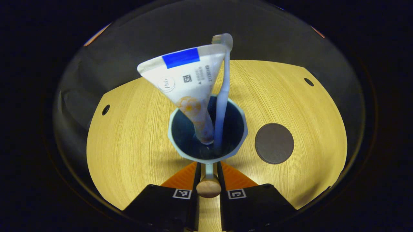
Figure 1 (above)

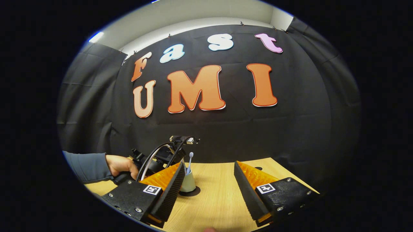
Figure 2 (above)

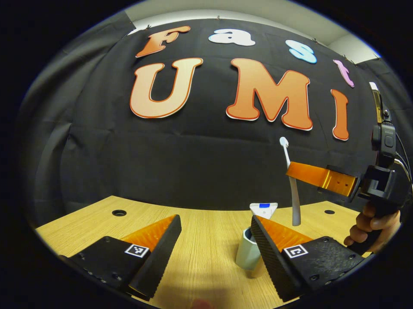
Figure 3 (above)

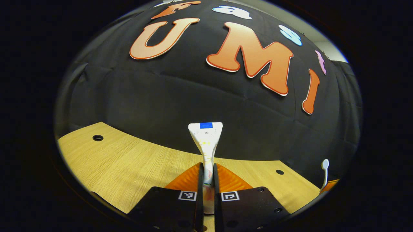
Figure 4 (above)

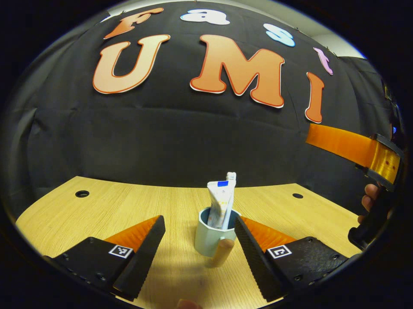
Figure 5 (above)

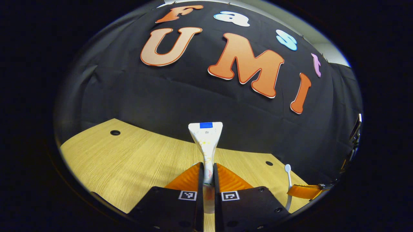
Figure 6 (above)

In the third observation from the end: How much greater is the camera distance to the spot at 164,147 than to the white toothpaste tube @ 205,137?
264 mm
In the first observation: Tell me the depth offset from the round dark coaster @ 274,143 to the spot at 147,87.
130 mm
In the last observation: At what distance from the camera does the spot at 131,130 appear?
454 mm
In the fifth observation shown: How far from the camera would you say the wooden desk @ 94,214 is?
238 mm
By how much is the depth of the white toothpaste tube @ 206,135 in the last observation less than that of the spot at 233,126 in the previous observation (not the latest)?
332 mm
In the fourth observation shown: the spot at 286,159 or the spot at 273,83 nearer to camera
the spot at 273,83
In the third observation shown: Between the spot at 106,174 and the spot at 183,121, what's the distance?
460 mm
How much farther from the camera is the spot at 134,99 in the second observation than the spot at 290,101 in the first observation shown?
497 mm
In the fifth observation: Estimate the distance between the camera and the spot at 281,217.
334 mm
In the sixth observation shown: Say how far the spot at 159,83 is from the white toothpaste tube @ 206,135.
436 mm
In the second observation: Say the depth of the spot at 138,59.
731 mm
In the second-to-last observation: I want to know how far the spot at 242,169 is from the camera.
542 mm
